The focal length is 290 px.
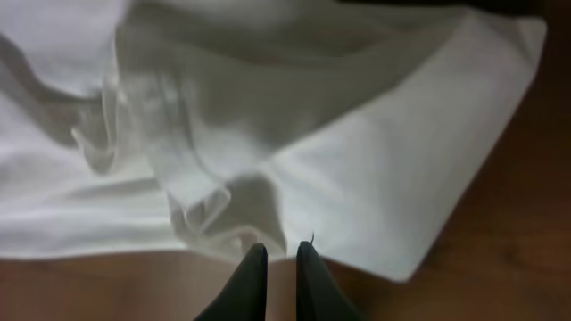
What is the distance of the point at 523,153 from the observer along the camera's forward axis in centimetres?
19.8

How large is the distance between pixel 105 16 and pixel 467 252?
32.1cm

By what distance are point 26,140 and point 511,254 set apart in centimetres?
38.4

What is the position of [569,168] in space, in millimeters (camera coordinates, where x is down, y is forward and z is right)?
(7, 209, 208)

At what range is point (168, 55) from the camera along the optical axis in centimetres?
13.6

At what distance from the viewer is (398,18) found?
0.455 feet

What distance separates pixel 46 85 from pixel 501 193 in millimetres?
304

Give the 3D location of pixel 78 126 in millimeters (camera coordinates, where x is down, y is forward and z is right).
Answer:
(-17, 151, -108)

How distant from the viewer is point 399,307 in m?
0.318

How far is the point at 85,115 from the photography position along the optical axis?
152mm

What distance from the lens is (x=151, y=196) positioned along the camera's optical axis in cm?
18.8

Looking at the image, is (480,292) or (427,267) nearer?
(427,267)

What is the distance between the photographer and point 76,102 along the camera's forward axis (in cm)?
15.0

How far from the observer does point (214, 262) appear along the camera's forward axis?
25.0cm

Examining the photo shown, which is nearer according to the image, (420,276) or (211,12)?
(211,12)

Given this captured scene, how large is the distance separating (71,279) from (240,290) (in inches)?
10.68

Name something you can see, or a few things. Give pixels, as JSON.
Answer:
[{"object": "shirt", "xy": [375, 152]}]

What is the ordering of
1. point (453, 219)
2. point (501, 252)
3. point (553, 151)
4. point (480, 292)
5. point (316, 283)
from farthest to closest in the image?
point (480, 292) → point (501, 252) → point (453, 219) → point (553, 151) → point (316, 283)
